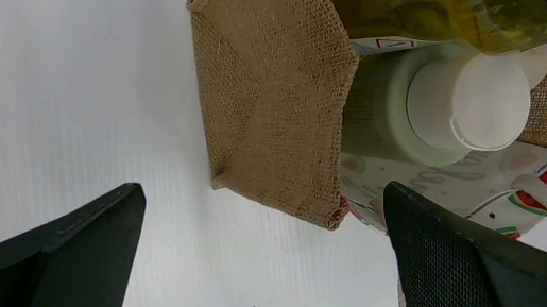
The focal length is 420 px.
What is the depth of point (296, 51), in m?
0.194
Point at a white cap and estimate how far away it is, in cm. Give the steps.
Pixel: (467, 101)
Edge pixels: (408, 102), (529, 102)
Span in pixels = 529 − 408 = 121 px
True span ≈ 5.7 cm
Depth = focal length × true span ÷ span in pixels = 420 × 5.7 ÷ 121 = 19.8 cm
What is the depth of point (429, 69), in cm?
20.1
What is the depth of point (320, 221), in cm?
16.4
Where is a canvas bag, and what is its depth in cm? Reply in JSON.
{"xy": [276, 58], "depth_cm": 21.4}
